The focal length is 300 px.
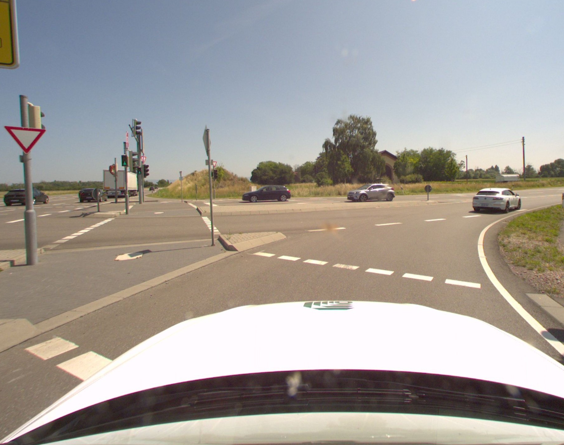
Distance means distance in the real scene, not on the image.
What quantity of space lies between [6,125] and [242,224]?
754 cm

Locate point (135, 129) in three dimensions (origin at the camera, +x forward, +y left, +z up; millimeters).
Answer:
(22485, 10257, 6633)

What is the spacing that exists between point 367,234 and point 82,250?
780cm

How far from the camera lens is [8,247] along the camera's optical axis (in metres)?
8.89

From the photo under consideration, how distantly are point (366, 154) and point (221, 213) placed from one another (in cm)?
4784

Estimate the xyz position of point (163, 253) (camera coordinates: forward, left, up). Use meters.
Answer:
(7.48, 2.65, -0.65)

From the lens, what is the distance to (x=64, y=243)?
9144 mm

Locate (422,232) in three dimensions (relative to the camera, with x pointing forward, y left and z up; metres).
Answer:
(9.78, -4.82, -0.36)

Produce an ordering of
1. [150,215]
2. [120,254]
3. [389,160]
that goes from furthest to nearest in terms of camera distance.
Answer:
[389,160], [150,215], [120,254]

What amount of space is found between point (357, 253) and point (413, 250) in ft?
4.96

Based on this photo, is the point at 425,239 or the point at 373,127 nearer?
the point at 425,239

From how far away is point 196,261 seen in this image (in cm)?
648

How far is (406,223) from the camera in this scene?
12.1 m

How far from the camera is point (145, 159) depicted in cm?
3115

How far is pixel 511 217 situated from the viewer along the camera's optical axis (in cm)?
1390

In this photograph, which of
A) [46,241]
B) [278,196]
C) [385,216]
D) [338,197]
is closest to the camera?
[46,241]

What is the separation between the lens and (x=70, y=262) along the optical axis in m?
6.93

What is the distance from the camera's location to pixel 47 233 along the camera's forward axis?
1126 cm

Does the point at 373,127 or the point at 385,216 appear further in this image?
the point at 373,127

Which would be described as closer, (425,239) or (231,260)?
(231,260)

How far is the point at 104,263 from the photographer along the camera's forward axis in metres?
6.80

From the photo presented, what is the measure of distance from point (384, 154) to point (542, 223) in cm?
5940

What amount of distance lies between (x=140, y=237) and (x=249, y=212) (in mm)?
7387
